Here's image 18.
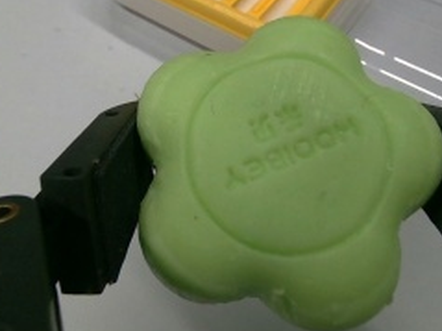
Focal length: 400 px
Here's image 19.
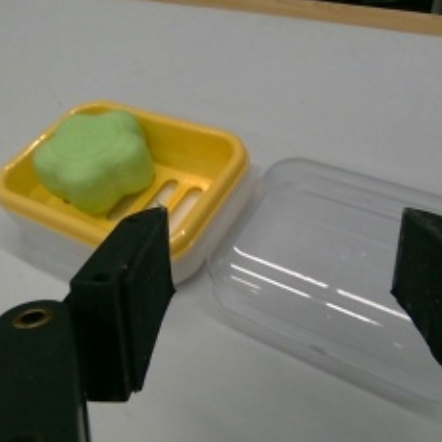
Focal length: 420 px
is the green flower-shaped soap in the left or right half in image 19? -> Left.
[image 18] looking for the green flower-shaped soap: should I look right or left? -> Right.
